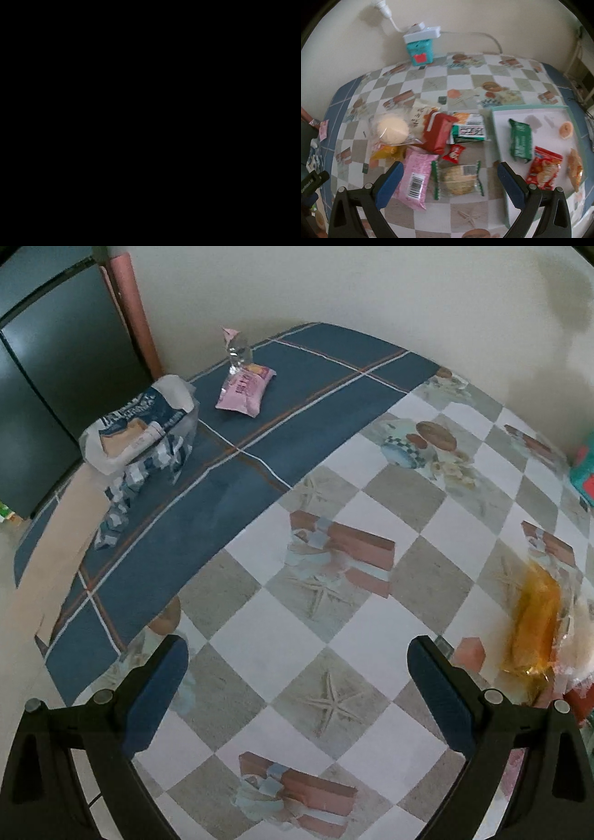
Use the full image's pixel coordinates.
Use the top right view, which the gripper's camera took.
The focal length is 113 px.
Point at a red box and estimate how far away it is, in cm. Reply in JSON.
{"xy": [438, 132], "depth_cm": 17.3}
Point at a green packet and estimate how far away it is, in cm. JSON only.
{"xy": [520, 141], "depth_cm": 16.7}
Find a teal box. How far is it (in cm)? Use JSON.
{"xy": [420, 49], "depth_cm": 26.9}
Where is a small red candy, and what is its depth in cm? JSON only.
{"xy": [454, 151], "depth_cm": 18.3}
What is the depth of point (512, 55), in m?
0.322
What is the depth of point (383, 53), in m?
0.312
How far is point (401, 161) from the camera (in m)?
0.196
